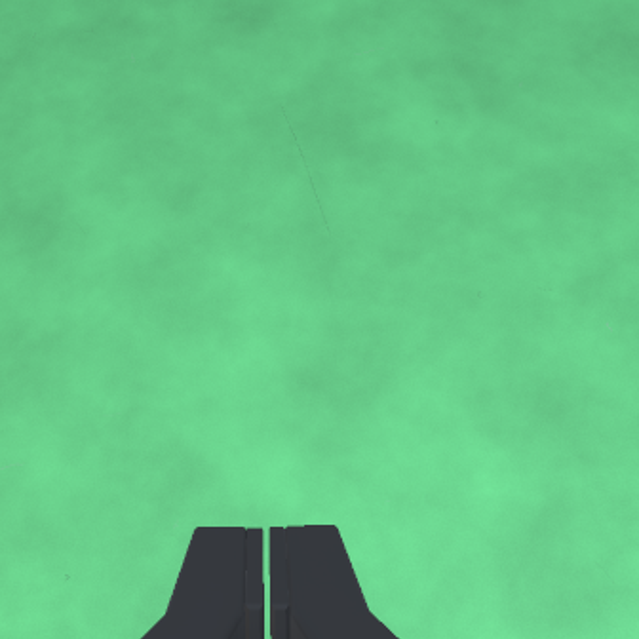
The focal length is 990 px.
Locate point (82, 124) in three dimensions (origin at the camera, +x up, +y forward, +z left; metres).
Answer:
(0.119, 0.597, 0.145)

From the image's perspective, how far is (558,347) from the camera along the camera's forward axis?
0.526 meters

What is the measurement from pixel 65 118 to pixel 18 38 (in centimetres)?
7.6

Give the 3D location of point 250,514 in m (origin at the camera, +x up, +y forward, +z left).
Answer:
(-0.096, 0.487, 0.034)

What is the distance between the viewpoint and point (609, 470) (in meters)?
0.496

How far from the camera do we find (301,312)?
53.7cm

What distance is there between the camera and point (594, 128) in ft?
1.932

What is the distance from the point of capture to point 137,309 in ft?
1.770

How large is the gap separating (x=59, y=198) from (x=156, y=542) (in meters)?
0.215

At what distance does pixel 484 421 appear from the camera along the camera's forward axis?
0.508m

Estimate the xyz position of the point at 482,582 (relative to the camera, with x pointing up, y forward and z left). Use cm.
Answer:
(-12.4, 47.2, -7.6)

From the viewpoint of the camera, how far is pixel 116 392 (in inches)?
20.37

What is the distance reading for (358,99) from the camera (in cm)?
60.1

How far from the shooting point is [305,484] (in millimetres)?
494
